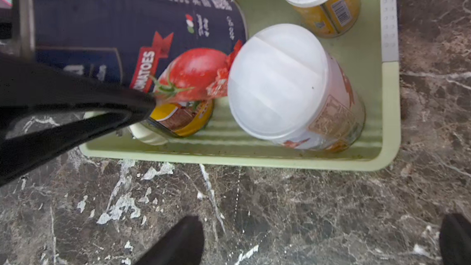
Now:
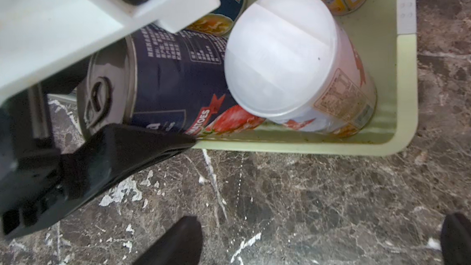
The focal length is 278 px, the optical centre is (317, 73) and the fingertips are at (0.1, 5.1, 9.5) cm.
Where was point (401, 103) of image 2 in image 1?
[385, 122]
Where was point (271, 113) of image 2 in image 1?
[270, 136]
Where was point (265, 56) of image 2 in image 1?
[264, 85]
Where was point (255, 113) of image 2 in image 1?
[255, 135]
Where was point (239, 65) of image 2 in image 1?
[241, 92]
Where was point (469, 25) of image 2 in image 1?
[447, 48]
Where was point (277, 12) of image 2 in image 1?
[275, 44]
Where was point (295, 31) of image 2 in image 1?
[291, 62]
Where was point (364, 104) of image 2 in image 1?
[353, 122]
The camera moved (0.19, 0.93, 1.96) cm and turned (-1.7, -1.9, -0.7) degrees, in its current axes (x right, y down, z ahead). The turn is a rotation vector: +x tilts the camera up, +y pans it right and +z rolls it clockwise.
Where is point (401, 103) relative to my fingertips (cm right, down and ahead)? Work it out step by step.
Same point in image 1: (385, 122)
Lens distortion: small, but non-square pixels can throw off triangulation
Depth by eye ~ 15.2 cm
Right of the camera = (x - centre x) * depth / focal length = (401 - 317) * 15.2 / 278 = 4.6 cm
Down from the camera = (y - centre y) * depth / focal length = (103 - 73) * 15.2 / 278 = 1.6 cm
Offset = (right, down, depth) - fingertips = (4.6, 1.6, 15.2) - (0.1, 5.1, 9.5) = (4.5, -3.5, 5.7) cm
Between the fingers? no
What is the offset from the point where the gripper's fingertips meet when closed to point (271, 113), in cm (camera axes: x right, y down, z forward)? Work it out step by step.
Same point in image 1: (270, 136)
Lens distortion: small, but non-square pixels can throw off triangulation
Depth by eye ~ 13.8 cm
Right of the camera ~ -2.3 cm
Down from the camera ~ 1.8 cm
Offset = (right, down, depth) - fingertips = (-2.3, 1.8, 13.8) - (0.1, 5.1, 9.5) = (-2.4, -3.3, 4.3) cm
Between the fingers? no
